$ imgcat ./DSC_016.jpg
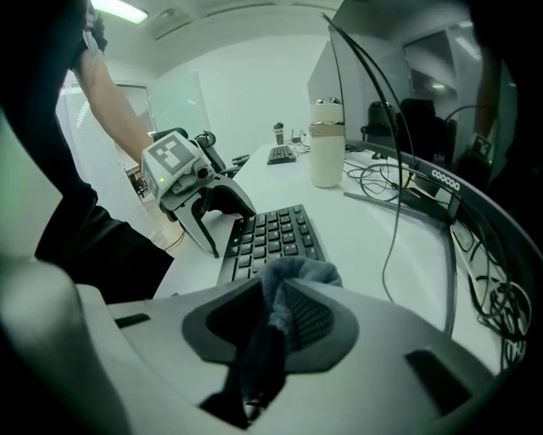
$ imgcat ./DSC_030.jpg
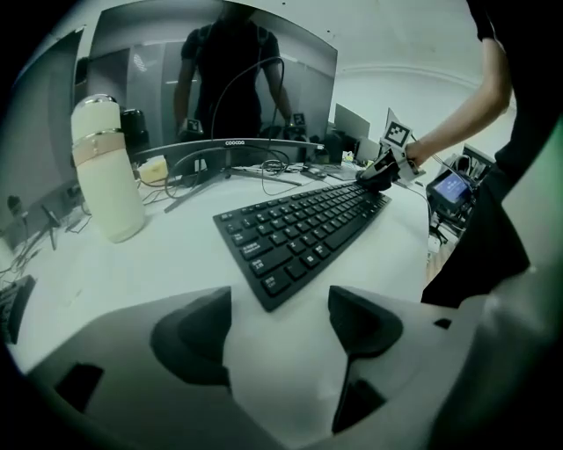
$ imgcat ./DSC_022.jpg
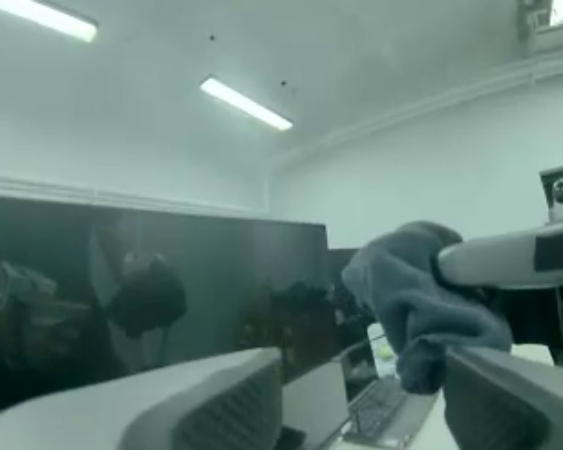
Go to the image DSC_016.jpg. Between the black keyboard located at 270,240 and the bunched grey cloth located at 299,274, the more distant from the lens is the black keyboard.
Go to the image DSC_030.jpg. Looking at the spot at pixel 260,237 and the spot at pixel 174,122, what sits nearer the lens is the spot at pixel 260,237.
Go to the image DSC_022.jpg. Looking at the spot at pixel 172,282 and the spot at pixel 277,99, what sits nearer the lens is the spot at pixel 172,282.
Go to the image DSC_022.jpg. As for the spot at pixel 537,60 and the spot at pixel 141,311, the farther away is the spot at pixel 537,60.
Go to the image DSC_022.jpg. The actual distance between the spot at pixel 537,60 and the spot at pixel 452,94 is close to 117.9 cm.
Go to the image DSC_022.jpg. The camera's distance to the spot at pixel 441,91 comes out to 291.2 cm.
